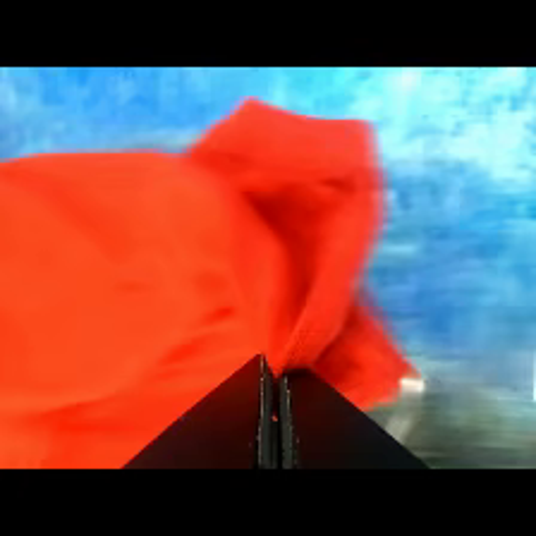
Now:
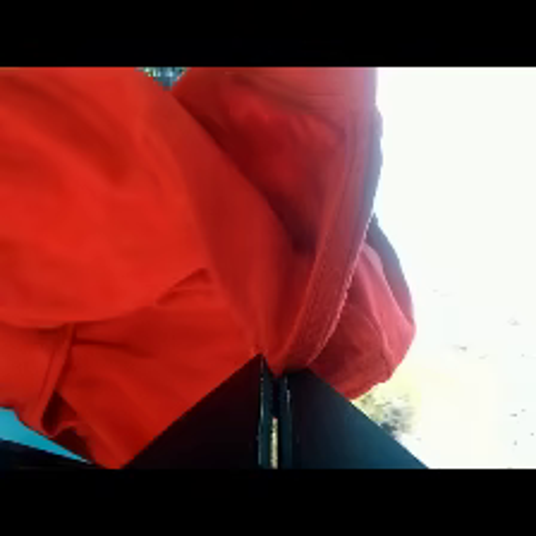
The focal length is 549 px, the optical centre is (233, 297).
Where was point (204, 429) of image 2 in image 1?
on the gripper
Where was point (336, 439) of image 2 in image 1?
on the gripper
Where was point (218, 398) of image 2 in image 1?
on the gripper
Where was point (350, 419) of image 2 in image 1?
on the gripper
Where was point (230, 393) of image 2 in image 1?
on the gripper
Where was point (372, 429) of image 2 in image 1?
on the gripper
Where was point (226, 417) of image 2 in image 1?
on the gripper
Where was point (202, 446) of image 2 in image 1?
on the gripper
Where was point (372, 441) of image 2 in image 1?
on the gripper
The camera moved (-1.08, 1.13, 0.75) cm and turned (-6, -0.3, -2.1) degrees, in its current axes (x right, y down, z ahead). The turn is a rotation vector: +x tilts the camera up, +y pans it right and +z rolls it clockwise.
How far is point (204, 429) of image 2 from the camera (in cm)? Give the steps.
In image 1: it moves with the camera, so can't triangulate
Depth by eye ≈ 11.7 cm
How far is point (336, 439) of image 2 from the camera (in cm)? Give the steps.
In image 1: it moves with the camera, so can't triangulate
Depth by eye ≈ 11.4 cm
